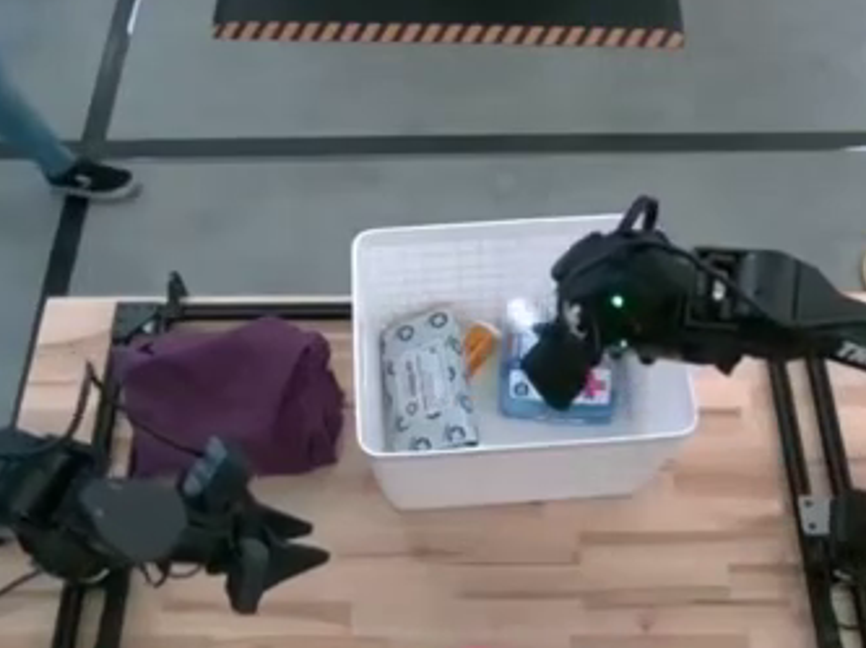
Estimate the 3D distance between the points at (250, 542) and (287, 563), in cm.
7.1
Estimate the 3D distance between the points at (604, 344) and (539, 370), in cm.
6.8
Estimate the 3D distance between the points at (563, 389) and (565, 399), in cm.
1.0
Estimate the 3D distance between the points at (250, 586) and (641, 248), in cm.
39.6
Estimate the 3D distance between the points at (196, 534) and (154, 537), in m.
0.088
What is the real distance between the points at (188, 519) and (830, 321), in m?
0.528
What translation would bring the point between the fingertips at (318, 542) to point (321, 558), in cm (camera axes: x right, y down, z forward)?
0.7, 1.0, -2.8
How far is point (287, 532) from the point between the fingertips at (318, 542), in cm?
3.5
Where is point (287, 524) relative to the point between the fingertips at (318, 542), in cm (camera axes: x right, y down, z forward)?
-3.1, -1.6, 0.9
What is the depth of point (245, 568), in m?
0.649
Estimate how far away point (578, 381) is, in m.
0.738
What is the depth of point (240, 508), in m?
0.770
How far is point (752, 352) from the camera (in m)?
0.610
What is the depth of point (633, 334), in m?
0.694
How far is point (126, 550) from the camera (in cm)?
59.6
